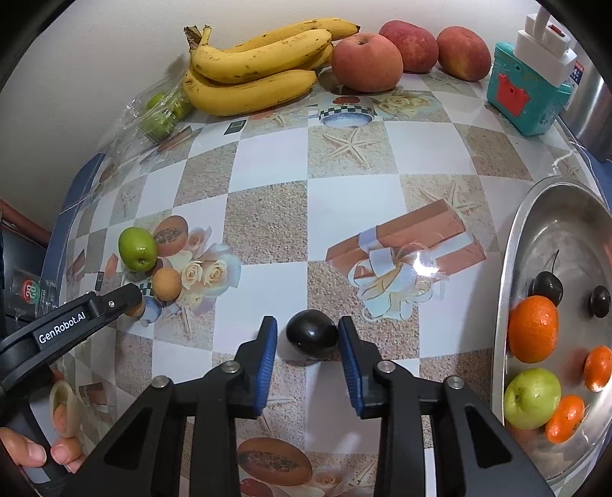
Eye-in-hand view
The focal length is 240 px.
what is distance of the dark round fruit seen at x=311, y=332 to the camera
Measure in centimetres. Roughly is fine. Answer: 11 centimetres.
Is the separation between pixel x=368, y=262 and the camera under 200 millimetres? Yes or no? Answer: Yes.
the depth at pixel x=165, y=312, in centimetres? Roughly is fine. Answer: 17 centimetres.
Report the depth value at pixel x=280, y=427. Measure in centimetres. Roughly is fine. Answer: 12 centimetres.
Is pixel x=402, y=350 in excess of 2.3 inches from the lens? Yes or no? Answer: Yes.
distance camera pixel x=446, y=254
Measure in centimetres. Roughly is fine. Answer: 13 centimetres.
